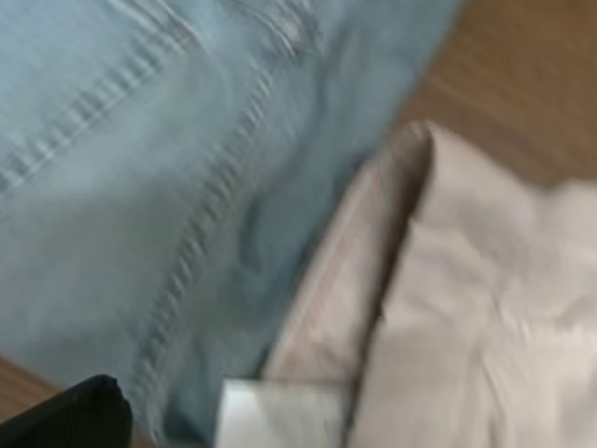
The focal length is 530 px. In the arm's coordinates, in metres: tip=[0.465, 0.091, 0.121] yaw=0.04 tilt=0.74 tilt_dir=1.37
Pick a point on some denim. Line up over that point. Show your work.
Denim: pixel (135, 82)
Going straight down, the gripper lands at: (313, 381)
Offset right in the image ~ -0.072 m
Offset up in the image ~ 0.106 m
Image right, in the arm's axes = (cos(yaw), sin(yaw)) = (cos(0.04), sin(0.04)) = (0.999, 0.040)
Image up, in the arm's axes = (-sin(yaw), cos(yaw)) = (-0.040, 0.999)
Move = offset right * image right + offset up * image up = -0.072 * (0.999, 0.040) + 0.106 * (-0.040, 0.999) = (-0.076, 0.103) m
Goal = tip + move = (0.465, 0.091) + (-0.076, 0.103) = (0.389, 0.194) m
Length of the move = sqrt((-0.076)**2 + 0.103**2) = 0.128 m
Lined up already (within 0.02 m)? 0.128 >= 0.02, so no
